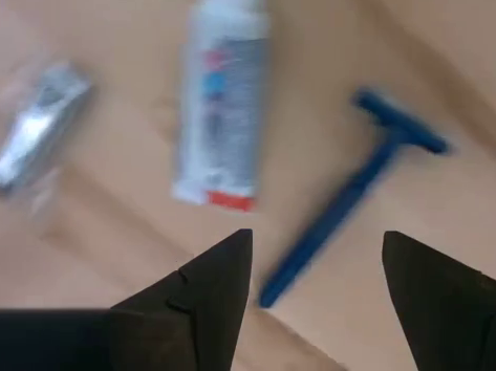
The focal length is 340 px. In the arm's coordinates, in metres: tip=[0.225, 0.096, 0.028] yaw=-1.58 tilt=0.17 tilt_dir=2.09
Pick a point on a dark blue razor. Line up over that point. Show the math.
Dark blue razor: at (352, 193)
Going straight down, the gripper lands at: (331, 188)
Offset right in the image ≈ 0.008 m
Offset up in the image ≈ 0.001 m
Image right, in the arm's axes = (cos(yaw), sin(yaw)) = (cos(-1.58), sin(-1.58)) = (-0.009, -1.000)
Image up, in the arm's axes = (-sin(yaw), cos(yaw)) = (1.000, -0.009)
Move = offset right · image right + offset up · image up = 0.008 · (-0.009, -1.000) + 0.001 · (1.000, -0.009) = (0.001, -0.008) m
Target = tip + move = (0.225, 0.096) + (0.001, -0.008) = (0.226, 0.088) m
Distance to move = √(0.001² + (-0.008)²) = 0.008 m
Lined up already (within 0.02 m)? 0.008 < 0.02, so yes
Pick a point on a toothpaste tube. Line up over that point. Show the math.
Toothpaste tube: at (222, 99)
Going straight down, the gripper lands at: (331, 188)
Offset right in the image ≈ -0.039 m
Offset up in the image ≈ 0.039 m
Image right, in the arm's axes = (cos(yaw), sin(yaw)) = (cos(-1.58), sin(-1.58)) = (-0.009, -1.000)
Image up, in the arm's axes = (-sin(yaw), cos(yaw)) = (1.000, -0.009)
Move = offset right · image right + offset up · image up = -0.039 · (-0.009, -1.000) + 0.039 · (1.000, -0.009) = (0.039, 0.039) m
Target = tip + move = (0.225, 0.096) + (0.039, 0.039) = (0.264, 0.135) m
Distance to move = √(0.039² + 0.039²) = 0.055 m
Lined up already (within 0.02 m)? 0.055 ≥ 0.02, so no
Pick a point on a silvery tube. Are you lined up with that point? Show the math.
Silvery tube: at (33, 131)
Going straight down, the gripper lands at: (331, 188)
Offset right in the image ≈ -0.125 m
Offset up in the image ≈ 0.023 m
Image right, in the arm's axes = (cos(yaw), sin(yaw)) = (cos(-1.58), sin(-1.58)) = (-0.009, -1.000)
Image up, in the arm's axes = (-sin(yaw), cos(yaw)) = (1.000, -0.009)
Move = offset right · image right + offset up · image up = -0.125 · (-0.009, -1.000) + 0.023 · (1.000, -0.009) = (0.024, 0.125) m
Target = tip + move = (0.225, 0.096) + (0.024, 0.125) = (0.249, 0.221) m
Distance to move = √(0.024² + 0.125²) = 0.127 m
Lined up (within 0.02 m)? 0.127 ≥ 0.02, so no
